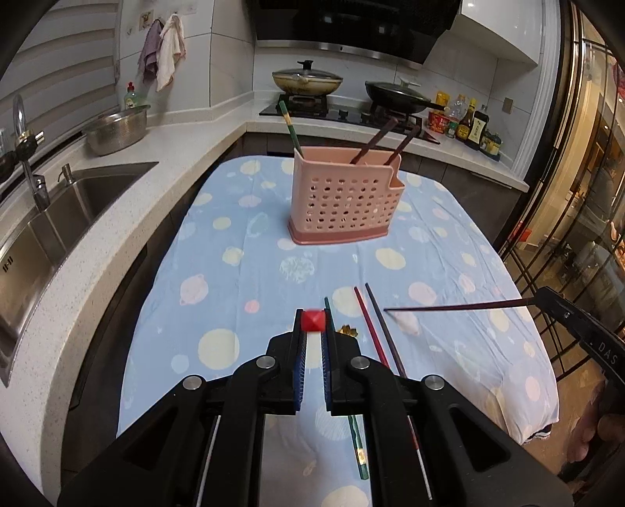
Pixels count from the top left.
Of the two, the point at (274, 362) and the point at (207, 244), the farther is the point at (207, 244).
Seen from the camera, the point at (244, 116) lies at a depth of 79.5 cm.
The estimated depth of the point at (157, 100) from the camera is 64.8 cm.
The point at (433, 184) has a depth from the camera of 64.0 cm.
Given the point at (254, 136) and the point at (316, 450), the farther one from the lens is the point at (254, 136).
